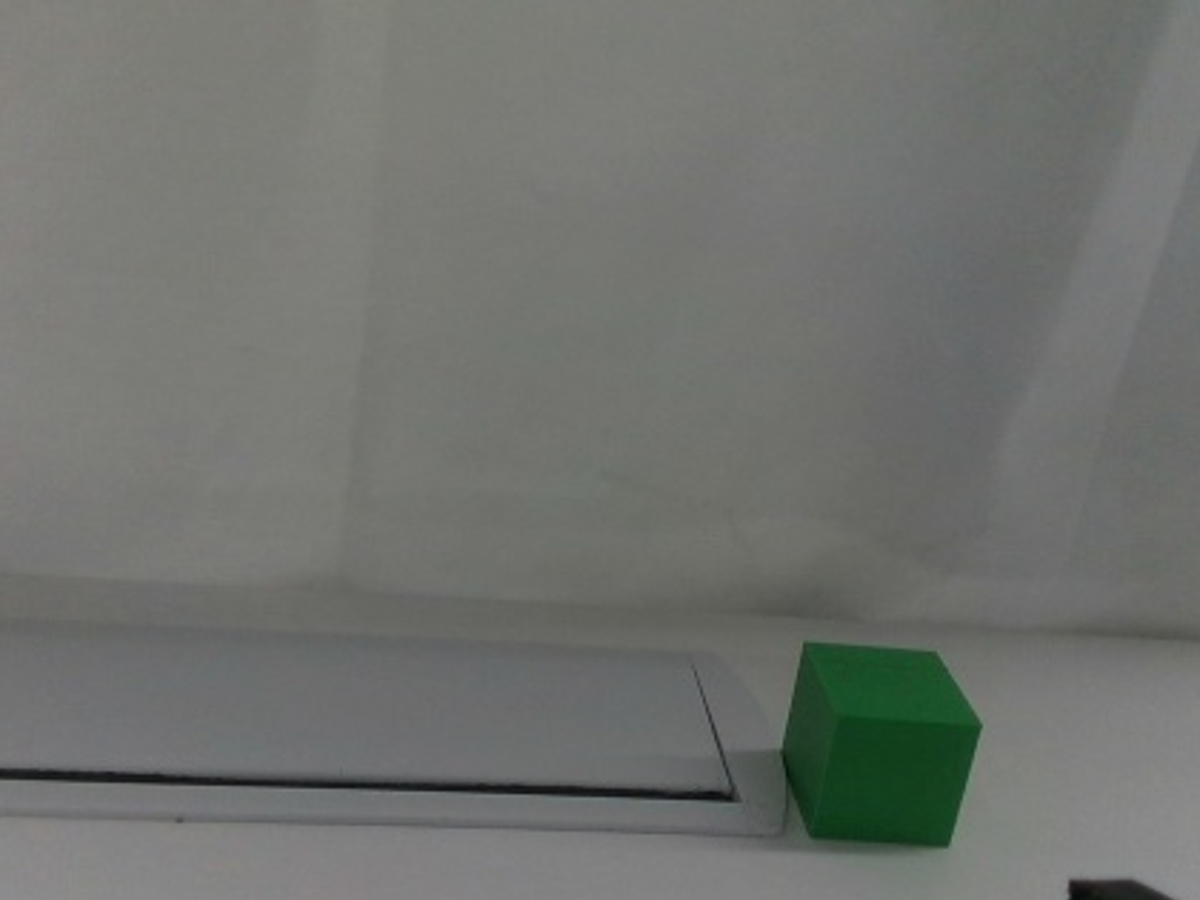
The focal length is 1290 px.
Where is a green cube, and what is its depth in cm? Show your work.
Pixel: (878, 747)
Edges: (874, 840), (890, 649)
Apparent size = sqrt((890 - 874)^2 + (840 - 649)^2) = 192 px
True size: about 6.6 cm
Distance = focal length * true size / apparent size = 1290 * 6.6 / 192 = 44.3 cm
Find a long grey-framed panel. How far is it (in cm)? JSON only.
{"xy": [267, 712], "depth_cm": 46.4}
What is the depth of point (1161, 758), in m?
0.508
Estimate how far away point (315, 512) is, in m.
0.558
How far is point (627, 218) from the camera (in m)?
0.514
